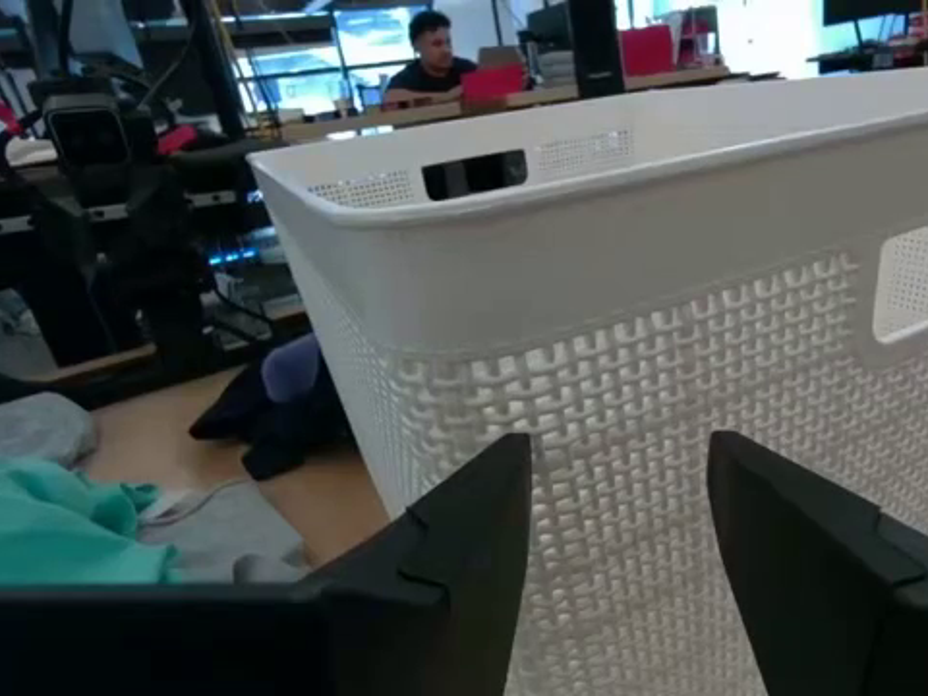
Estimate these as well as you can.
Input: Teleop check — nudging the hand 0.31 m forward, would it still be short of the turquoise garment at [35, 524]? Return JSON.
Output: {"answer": false}
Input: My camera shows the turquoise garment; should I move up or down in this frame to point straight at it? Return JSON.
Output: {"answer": "down"}
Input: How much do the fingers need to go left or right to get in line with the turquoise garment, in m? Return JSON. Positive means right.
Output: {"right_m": -0.270}
